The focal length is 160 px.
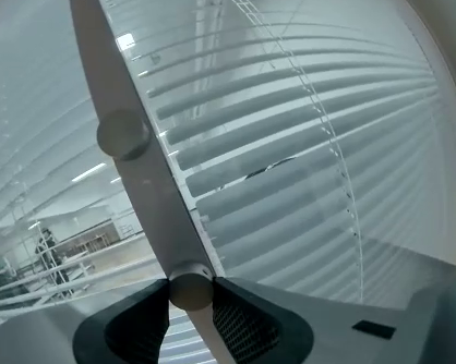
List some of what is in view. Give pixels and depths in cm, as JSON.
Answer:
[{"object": "wand", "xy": [149, 197], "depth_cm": 9.5}]

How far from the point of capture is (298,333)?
0.149 ft

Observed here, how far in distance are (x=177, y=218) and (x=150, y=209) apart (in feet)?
0.06

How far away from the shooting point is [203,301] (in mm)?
81

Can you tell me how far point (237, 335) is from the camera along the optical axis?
65 mm

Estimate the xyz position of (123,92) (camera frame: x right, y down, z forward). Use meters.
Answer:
(-0.068, -0.064, 0.091)

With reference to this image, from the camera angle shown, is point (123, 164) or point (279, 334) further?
point (123, 164)

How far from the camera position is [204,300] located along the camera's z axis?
8.1cm

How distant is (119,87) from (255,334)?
162 millimetres

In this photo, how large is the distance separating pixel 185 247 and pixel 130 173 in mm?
60

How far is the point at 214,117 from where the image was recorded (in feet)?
0.43

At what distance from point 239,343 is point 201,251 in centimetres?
5.7

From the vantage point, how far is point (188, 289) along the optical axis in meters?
0.08

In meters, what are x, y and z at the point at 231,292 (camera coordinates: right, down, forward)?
(0.004, 0.055, 0.072)

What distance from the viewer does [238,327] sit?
2.57 inches

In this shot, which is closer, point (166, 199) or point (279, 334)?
point (279, 334)

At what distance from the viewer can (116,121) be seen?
0.256 ft

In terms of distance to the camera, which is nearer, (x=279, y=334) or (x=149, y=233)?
(x=279, y=334)
